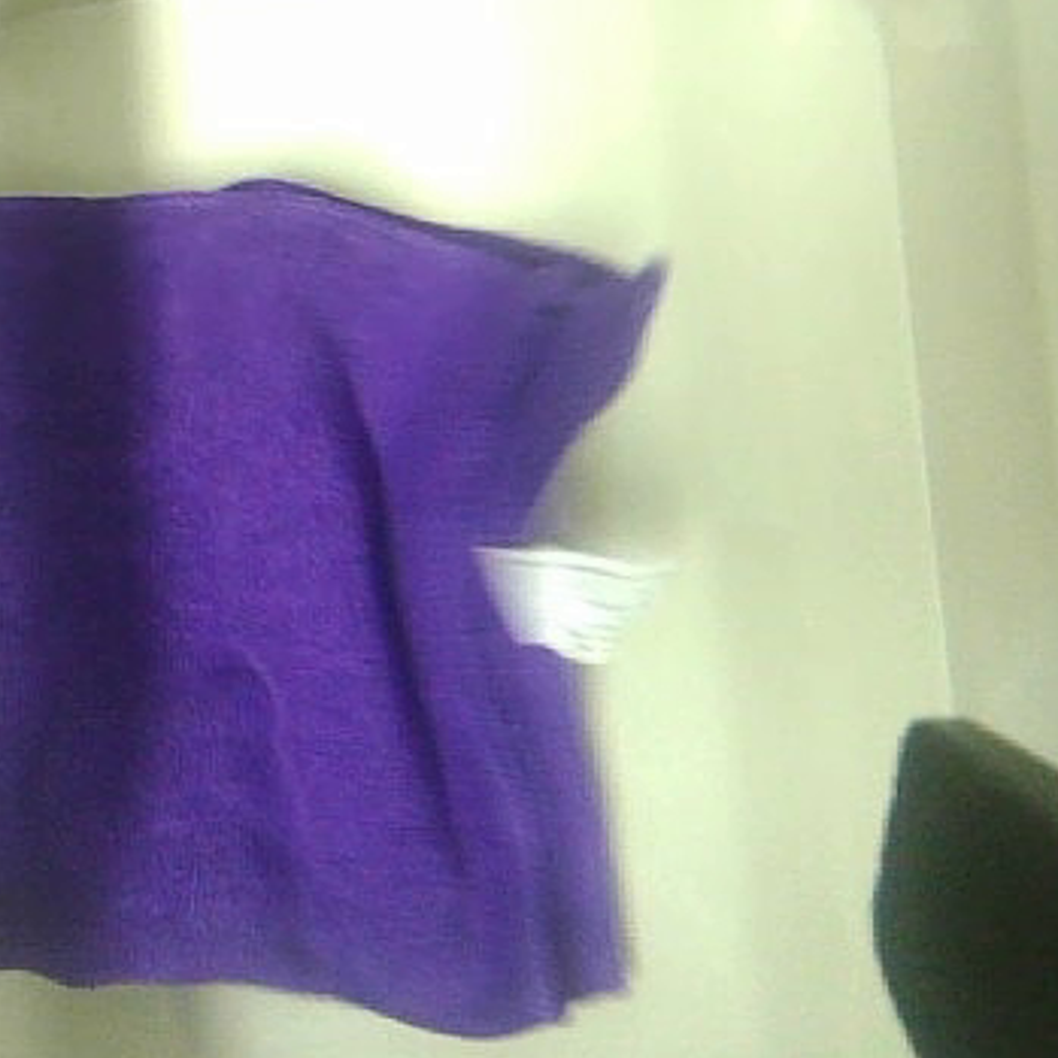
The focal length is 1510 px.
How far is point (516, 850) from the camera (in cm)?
33.7
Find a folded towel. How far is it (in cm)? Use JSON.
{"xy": [274, 616], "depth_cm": 34.6}
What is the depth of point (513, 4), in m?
0.36
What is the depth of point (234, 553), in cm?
34.8
